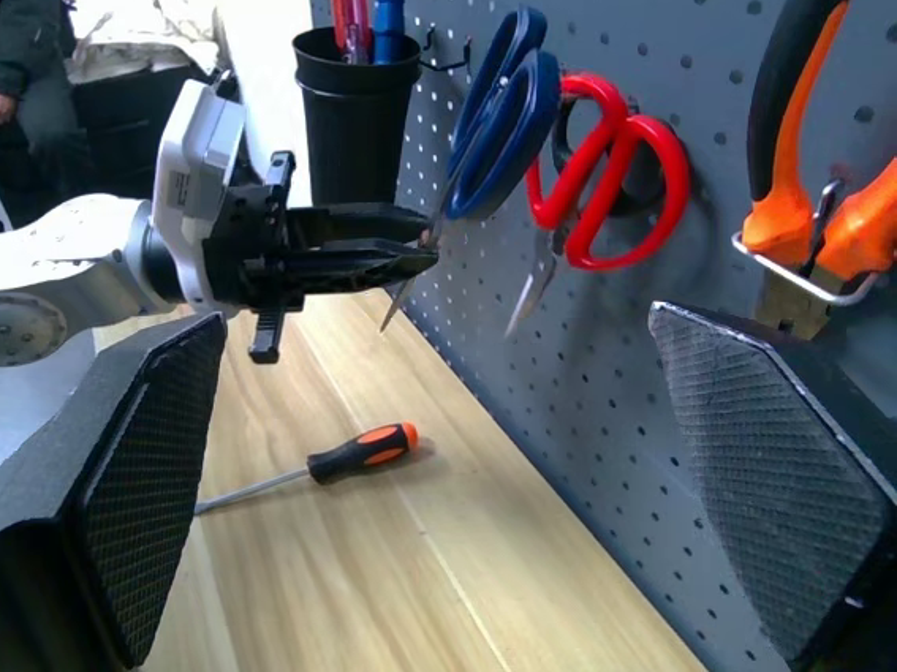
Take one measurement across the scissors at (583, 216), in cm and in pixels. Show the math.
True size ≈ 6.6 cm
Opposite edges: (528, 196), (660, 245)
Size in the image = √((660 - 528)² + (245 - 196)²) = 141 px
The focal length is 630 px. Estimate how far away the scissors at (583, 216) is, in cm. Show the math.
Distance = focal length · true size / size in the image = 630 · 6.6 / 141 = 29.5 cm
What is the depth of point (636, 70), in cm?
27.8
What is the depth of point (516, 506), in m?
0.42
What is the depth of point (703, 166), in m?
0.26
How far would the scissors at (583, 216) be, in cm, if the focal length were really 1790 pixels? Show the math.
Distance = focal length · true size / size in the image = 1790 · 6.6 / 141 = 83.8 cm
